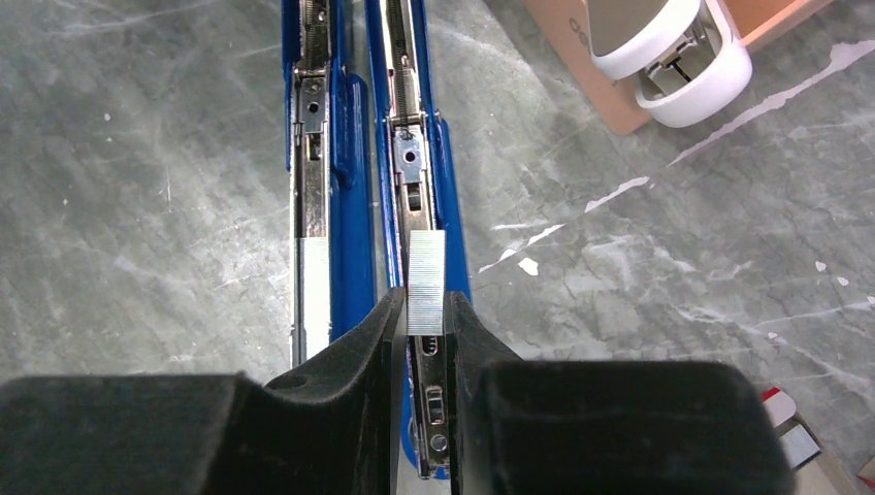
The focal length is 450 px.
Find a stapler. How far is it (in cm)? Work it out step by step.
Pixel: (667, 41)
Edges: (594, 63), (750, 63)
Apparent span = 750 - 594 = 156 px
Physical span ≈ 4.2 cm
Distance = focal length × physical span / apparent span = 450 × 4.2 / 156 = 12.1 cm
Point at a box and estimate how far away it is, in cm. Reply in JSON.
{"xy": [770, 25], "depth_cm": 12.8}
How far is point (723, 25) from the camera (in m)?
0.12
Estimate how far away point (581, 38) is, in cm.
17.0
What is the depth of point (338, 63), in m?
0.18
